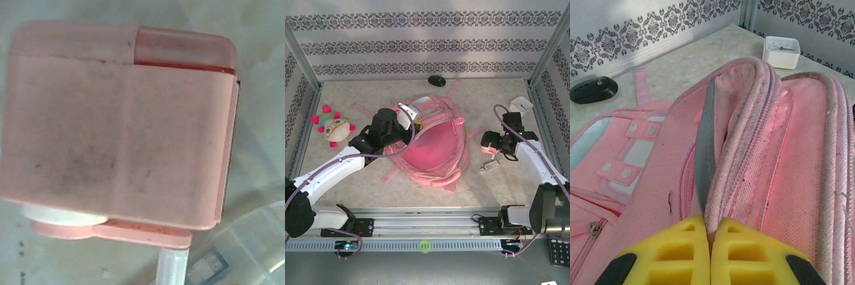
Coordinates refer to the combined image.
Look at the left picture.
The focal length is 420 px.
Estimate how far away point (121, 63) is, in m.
0.13
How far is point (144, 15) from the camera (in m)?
0.18
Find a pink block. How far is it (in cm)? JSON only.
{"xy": [118, 134], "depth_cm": 13.1}
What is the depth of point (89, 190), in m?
0.13
